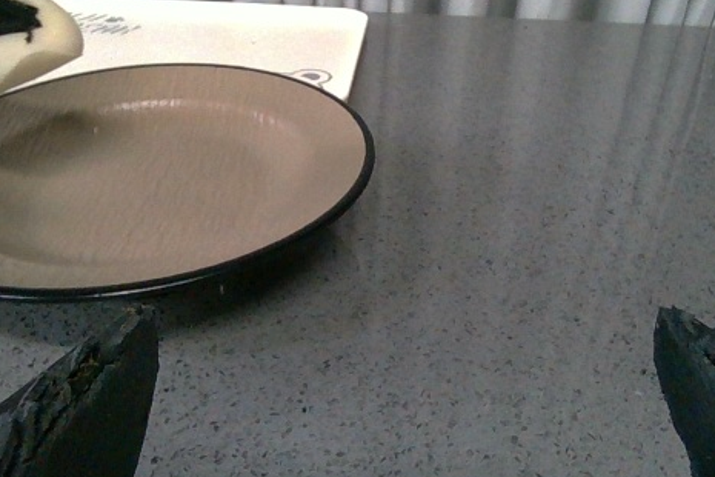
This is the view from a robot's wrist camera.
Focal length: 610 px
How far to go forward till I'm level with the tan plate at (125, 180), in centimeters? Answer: 20.7cm
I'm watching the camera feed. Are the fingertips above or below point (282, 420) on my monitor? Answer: above
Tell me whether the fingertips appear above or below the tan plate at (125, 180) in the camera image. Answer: below
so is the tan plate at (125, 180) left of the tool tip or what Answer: yes
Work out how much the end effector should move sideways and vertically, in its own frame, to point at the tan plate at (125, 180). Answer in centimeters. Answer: left: 12.5cm / down: 9.0cm
